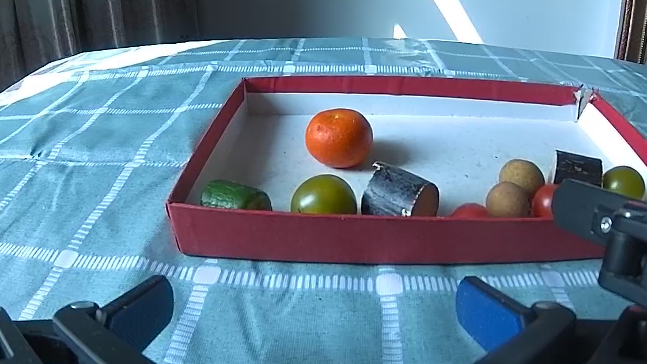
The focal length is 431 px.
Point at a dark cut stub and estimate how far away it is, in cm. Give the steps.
Location: (400, 192)
Opposite edges: (366, 187), (438, 194)
Size in the image = √((438 − 366)² + (194 − 187)²) = 72 px
True size ≈ 3.8 cm
Distance = focal length × true size ÷ size in the image = 431 × 3.8 ÷ 72 = 22.7 cm
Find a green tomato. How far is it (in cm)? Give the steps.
Location: (324, 195)
Opposite edges: (293, 194), (354, 195)
Size in the image = √((354 − 293)² + (195 − 194)²) = 61 px
True size ≈ 3.1 cm
Distance = focal length × true size ÷ size in the image = 431 × 3.1 ÷ 61 = 21.9 cm
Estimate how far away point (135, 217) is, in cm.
24.7
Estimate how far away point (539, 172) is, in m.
0.245
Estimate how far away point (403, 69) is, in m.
0.476
